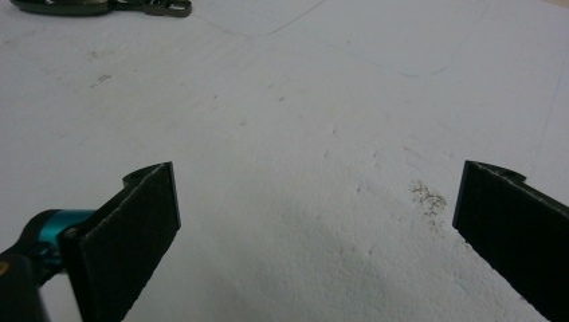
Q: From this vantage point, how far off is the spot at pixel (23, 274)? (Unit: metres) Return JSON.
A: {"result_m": 0.05}
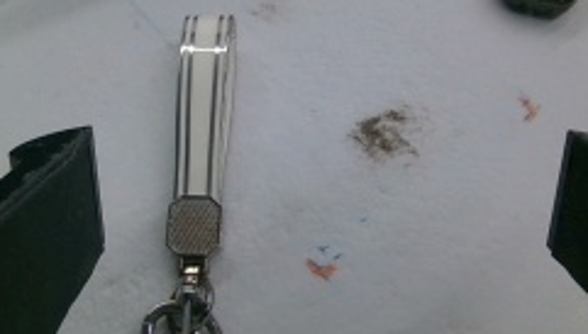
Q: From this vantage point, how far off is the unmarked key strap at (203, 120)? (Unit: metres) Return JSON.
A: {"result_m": 0.17}
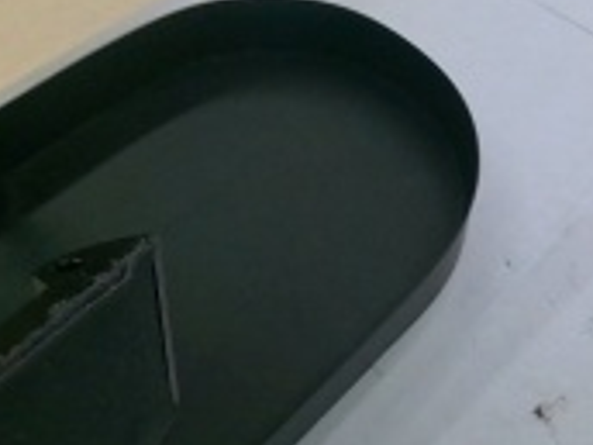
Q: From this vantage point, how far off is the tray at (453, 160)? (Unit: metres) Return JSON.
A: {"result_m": 0.29}
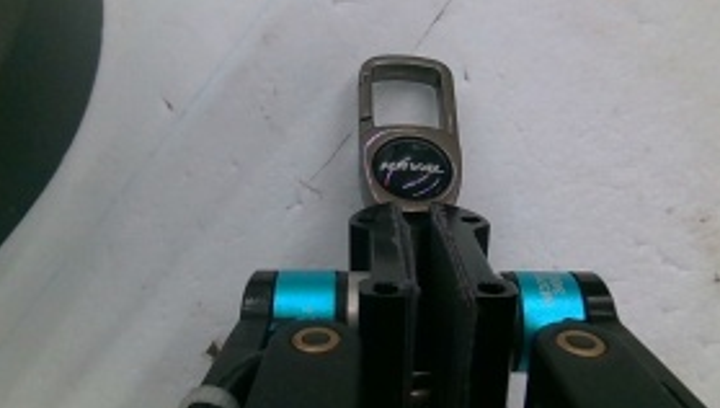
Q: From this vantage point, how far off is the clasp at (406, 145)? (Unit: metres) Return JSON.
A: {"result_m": 0.10}
